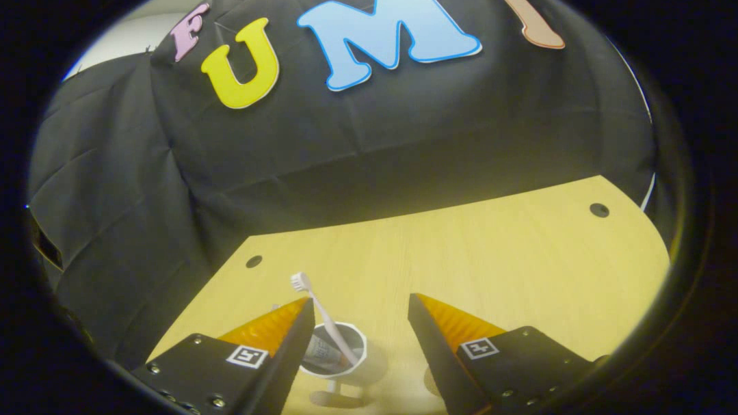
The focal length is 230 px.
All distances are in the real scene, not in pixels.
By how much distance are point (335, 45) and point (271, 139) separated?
332 mm

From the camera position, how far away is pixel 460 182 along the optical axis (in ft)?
1.54

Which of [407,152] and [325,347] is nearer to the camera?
[325,347]

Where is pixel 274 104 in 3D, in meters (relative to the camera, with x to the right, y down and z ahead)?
(-0.244, -0.310, 0.481)

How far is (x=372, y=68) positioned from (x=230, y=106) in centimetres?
43.7

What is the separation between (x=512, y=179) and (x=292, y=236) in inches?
23.17

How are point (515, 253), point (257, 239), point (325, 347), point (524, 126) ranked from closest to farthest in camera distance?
point (325, 347), point (515, 253), point (524, 126), point (257, 239)

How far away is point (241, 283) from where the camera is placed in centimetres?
42.4

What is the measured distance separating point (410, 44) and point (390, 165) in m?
0.32

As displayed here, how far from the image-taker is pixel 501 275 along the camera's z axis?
0.27 metres

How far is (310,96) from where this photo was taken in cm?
45.3

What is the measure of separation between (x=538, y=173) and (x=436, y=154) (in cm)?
25.9

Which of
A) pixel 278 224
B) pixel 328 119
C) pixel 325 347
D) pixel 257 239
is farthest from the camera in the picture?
pixel 278 224

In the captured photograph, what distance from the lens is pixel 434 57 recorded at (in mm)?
325

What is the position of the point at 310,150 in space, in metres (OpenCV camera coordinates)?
(-0.150, -0.168, 0.532)

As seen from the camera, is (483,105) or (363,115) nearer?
(483,105)

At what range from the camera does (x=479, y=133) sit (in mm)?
395

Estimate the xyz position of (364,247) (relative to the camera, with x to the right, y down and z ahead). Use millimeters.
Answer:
(-8, 94, 449)

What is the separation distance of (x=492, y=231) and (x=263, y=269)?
505mm

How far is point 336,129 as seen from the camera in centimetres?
48.5

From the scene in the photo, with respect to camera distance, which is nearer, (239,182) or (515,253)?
(515,253)

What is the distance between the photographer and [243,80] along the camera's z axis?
450 mm

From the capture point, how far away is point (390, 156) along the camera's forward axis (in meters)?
0.49
